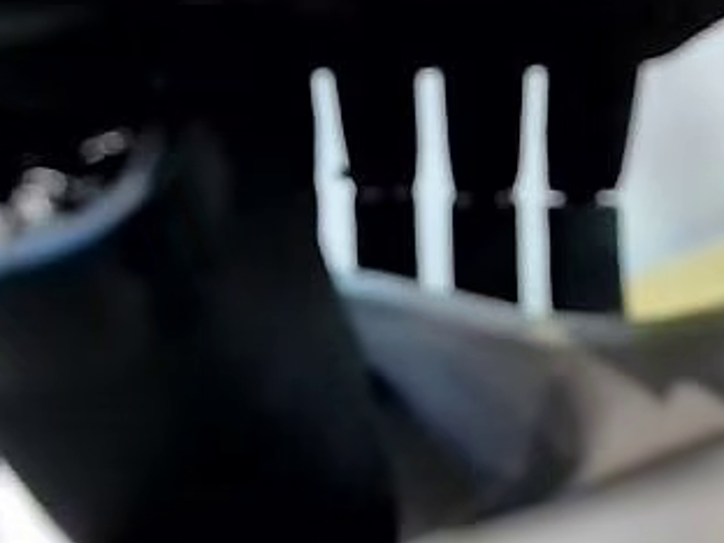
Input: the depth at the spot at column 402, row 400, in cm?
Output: 10.2
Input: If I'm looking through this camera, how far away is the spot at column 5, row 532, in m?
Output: 0.104
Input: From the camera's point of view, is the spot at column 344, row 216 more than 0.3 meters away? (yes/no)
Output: No
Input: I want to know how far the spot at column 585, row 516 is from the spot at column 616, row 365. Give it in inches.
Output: 0.9
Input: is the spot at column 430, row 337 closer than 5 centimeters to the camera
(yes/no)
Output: No
